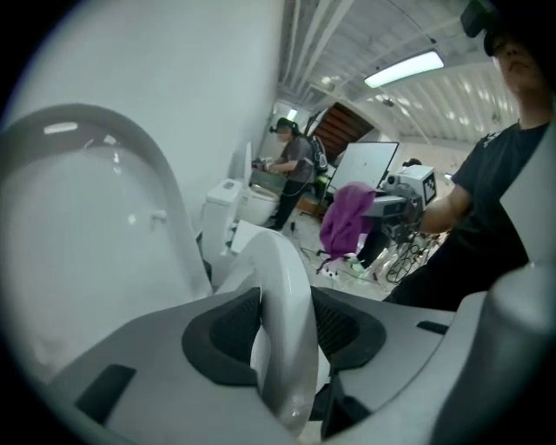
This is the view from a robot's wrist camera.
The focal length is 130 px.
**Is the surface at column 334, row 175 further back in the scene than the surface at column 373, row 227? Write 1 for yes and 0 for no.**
1

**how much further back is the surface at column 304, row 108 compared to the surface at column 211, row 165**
2.45 m.

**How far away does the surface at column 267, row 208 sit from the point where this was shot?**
1.81 m.

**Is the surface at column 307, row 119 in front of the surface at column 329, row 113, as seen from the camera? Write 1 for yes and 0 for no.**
0

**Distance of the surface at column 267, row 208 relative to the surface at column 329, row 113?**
3.42 m.

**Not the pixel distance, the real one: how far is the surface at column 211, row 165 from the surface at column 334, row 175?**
2.32 m.

